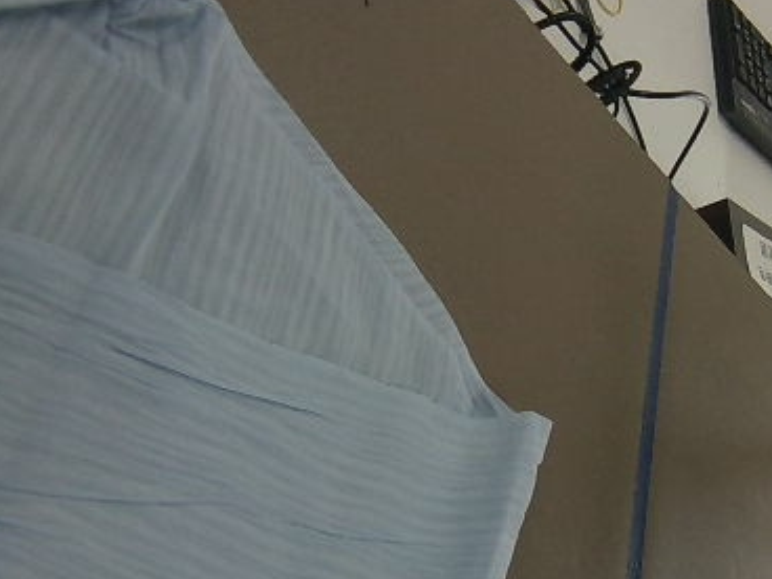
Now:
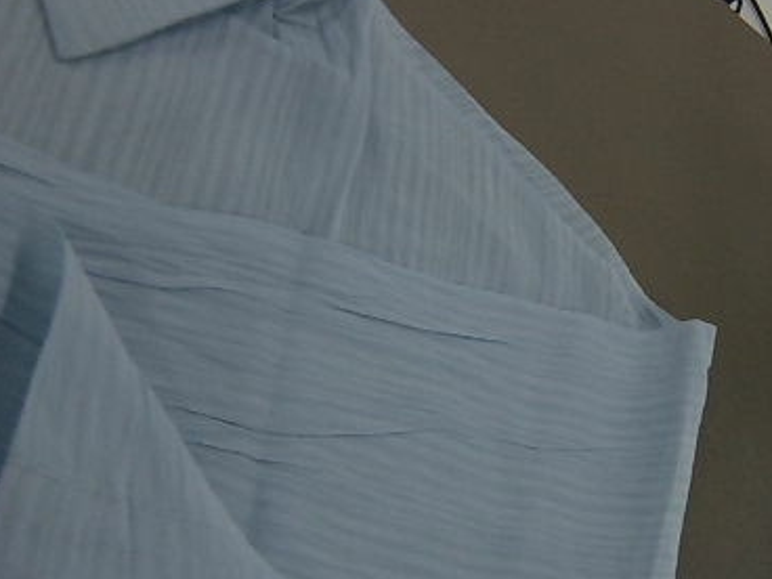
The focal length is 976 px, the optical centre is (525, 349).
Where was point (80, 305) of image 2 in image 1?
out of view
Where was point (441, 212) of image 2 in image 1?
[265, 263]
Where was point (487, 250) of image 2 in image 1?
[312, 311]
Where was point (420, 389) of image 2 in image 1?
[208, 455]
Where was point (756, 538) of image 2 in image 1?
out of view
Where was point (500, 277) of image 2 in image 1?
[322, 343]
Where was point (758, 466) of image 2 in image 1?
[580, 576]
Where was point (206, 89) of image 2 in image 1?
[2, 85]
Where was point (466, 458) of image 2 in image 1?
[252, 539]
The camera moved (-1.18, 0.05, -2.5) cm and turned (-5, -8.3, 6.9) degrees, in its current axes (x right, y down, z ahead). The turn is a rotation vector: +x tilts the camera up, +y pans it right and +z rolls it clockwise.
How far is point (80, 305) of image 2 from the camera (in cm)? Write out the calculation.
Match in image 1: out of view, so can't triangulate
Depth ~ 23.5 cm
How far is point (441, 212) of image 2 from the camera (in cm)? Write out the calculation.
Match in image 1: (265, 263)
Lens distortion: small
Corrected for the turn = (265, 263) rotated by (5, 8.3, -6.9) degrees = (396, 203)
Disparity in x = 396 - 441 = -45 px
Pixels from centre = 396 - 525 = -129 px
Depth = (focal length * move right - pixels from centre * move ahead) / disparity = (976 * (-1.18) - (-129) * (-2.5)) / (-45) = (-1151.68 - 322.5) / (-45) = -1474.18 / (-45) = 32.8 cm
